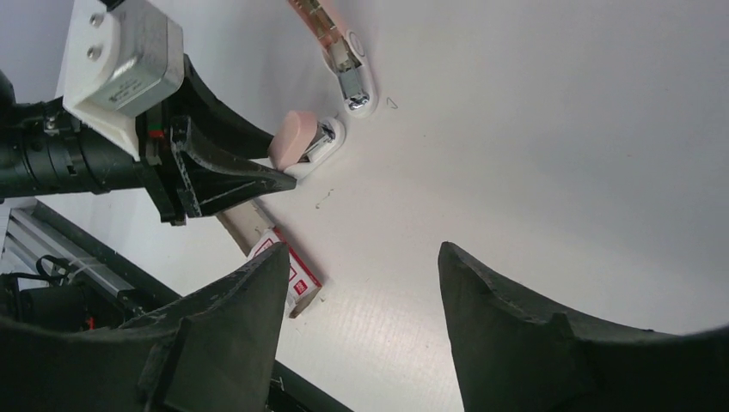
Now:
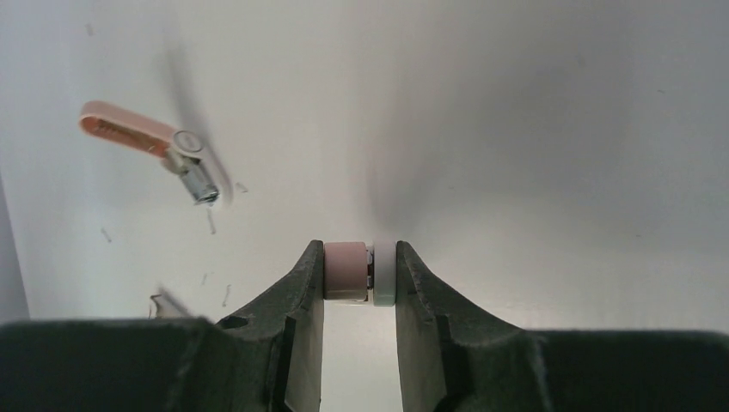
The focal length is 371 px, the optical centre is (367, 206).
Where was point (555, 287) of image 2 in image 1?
[702, 258]
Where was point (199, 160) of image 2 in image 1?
[357, 65]
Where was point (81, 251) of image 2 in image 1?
hidden
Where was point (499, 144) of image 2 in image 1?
[693, 129]
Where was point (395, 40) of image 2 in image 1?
[622, 19]
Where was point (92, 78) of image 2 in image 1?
out of view
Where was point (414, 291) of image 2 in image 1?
on the gripper
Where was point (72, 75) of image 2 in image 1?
out of view
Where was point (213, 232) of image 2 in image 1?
[336, 136]
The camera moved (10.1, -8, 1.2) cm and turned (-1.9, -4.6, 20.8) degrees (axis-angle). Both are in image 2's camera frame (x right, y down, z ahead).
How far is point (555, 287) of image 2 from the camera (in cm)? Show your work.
Match in image 1: (702, 258)
Lens distortion: small
With the camera's turn undone = (702, 258) rotated by (1.9, 4.6, -20.8) degrees = (755, 112)
Shift in x = 755 - 555 = 200 px
Pixels from centre = 755 - 367 = 388 px
Depth = (focal length × move right - pixels from centre × move ahead) / shift = (371 × 10.1 - 388 × 1.2) / 200 = (3747.1 - 465.6) / 200 = 3281.5 / 200 = 16.4 cm
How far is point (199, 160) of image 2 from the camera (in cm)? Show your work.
Match in image 1: (357, 65)
Lens distortion: small
With the camera's turn undone = (357, 65) rotated by (1.9, 4.6, -20.8) degrees = (334, 59)
Shift in x = 334 - 199 = 135 px
Pixels from centre = 334 - 367 = -33 px
Depth = (focal length × move right - pixels from centre × move ahead) / shift = (371 × 10.1 - (-33) × 1.2) / 135 = (3747.1 - (-39.6)) / 135 = 3786.7 / 135 = 28.0 cm
